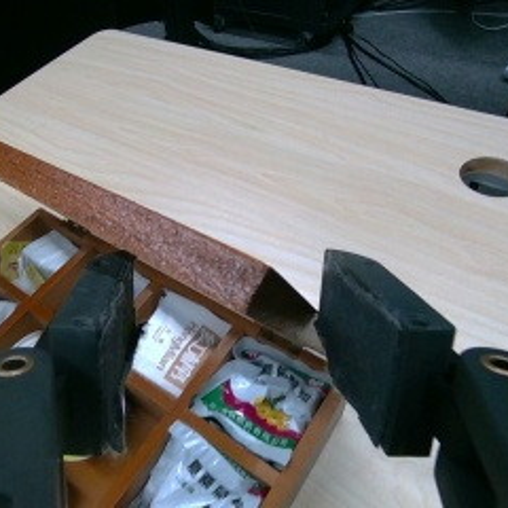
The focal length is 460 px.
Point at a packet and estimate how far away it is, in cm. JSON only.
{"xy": [261, 396], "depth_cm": 24.2}
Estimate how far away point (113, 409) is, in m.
0.076
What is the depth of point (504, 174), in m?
0.378
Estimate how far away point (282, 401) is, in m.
0.244
